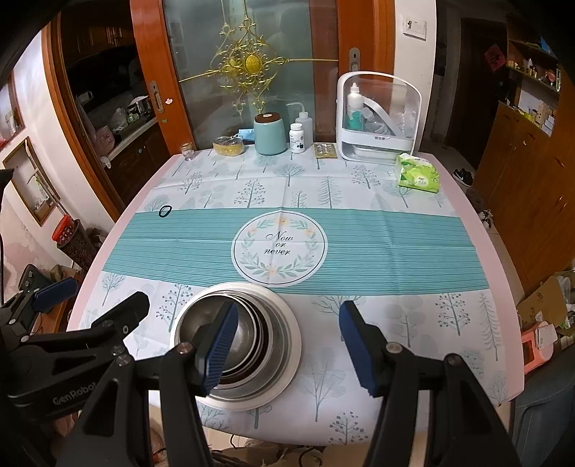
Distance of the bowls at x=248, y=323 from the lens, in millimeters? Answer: approx. 270 mm
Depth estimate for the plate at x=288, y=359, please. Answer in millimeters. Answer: approx. 297 mm
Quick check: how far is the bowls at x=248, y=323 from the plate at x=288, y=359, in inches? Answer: approx. 3.5 in
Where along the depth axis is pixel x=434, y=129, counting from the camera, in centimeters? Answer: approx. 239.4 cm
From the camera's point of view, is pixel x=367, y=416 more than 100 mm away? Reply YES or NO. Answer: YES
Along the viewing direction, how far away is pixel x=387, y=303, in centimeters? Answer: approx. 35.7 cm
